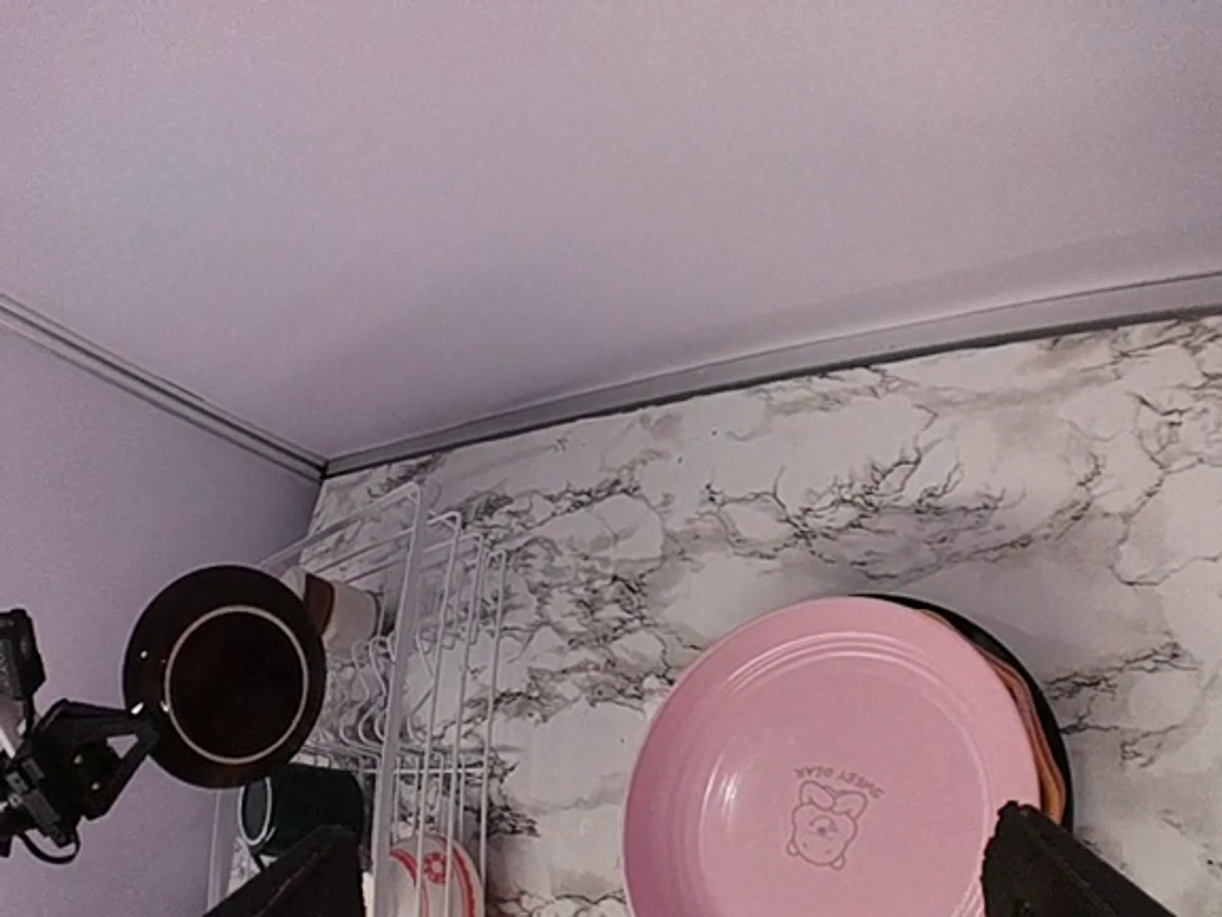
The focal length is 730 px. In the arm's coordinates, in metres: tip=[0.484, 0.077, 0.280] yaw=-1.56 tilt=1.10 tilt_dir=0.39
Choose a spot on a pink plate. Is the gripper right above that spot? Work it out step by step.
Pink plate: pixel (832, 758)
Going straight down, the gripper lands at: (1014, 847)
Gap right in the image ≈ -0.067 m
Gap up in the image ≈ 0.051 m
Image right, in the arm's axes = (cos(yaw), sin(yaw)) = (cos(-1.56), sin(-1.56)) = (0.011, -1.000)
Image up, in the arm's axes = (-sin(yaw), cos(yaw)) = (1.000, 0.011)
Move = gap right * image right + gap up * image up = -0.067 * (0.011, -1.000) + 0.051 * (1.000, 0.011) = (0.050, 0.068) m
Goal = tip + move = (0.484, 0.077) + (0.050, 0.068) = (0.534, 0.145) m
Distance to move = sqrt(0.050^2 + 0.068^2) = 0.084 m
Lined up (within 0.02 m)? 0.084 >= 0.02, so no
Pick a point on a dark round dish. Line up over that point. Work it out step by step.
Dark round dish: pixel (223, 659)
Going straight down, the gripper lands at: (1014, 847)
Gap right in the image ≈ -0.419 m
Gap up in the image ≈ 0.117 m
Image right, in the arm's axes = (cos(yaw), sin(yaw)) = (cos(-1.56), sin(-1.56)) = (0.011, -1.000)
Image up, in the arm's axes = (-sin(yaw), cos(yaw)) = (1.000, 0.011)
Move = gap right * image right + gap up * image up = -0.419 * (0.011, -1.000) + 0.117 * (1.000, 0.011) = (0.112, 0.420) m
Goal = tip + move = (0.484, 0.077) + (0.112, 0.420) = (0.596, 0.497) m
Distance to move = sqrt(0.112^2 + 0.420^2) = 0.435 m
Lined up to begin with (within 0.02 m)? 0.435 >= 0.02, so no
